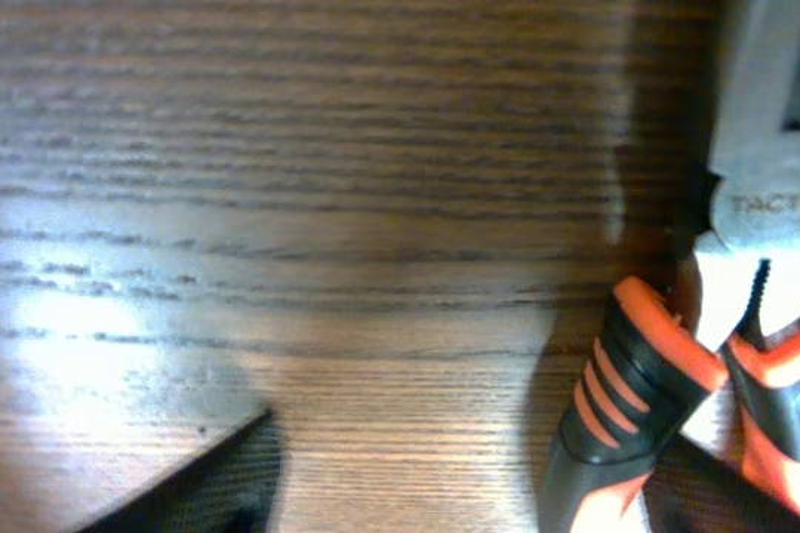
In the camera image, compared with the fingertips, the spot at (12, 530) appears lower.
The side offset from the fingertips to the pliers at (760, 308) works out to 0.04 meters to the right.
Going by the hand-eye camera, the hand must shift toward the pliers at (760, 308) up.
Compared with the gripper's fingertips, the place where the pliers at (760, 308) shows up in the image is higher.
